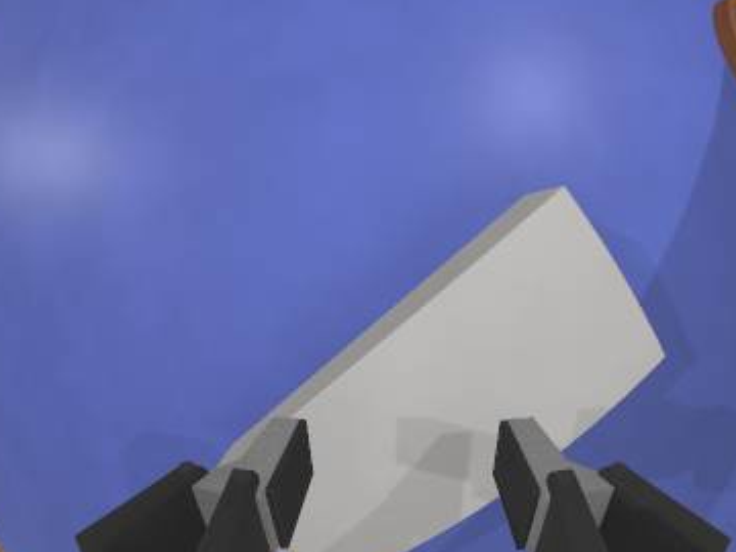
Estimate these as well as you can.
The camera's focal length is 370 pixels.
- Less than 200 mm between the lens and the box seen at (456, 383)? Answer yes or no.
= Yes
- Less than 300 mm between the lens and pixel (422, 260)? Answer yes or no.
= Yes
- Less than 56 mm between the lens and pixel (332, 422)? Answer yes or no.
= No
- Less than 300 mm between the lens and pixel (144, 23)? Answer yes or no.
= Yes
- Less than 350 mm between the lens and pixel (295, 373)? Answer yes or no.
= Yes
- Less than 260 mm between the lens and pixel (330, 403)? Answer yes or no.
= Yes
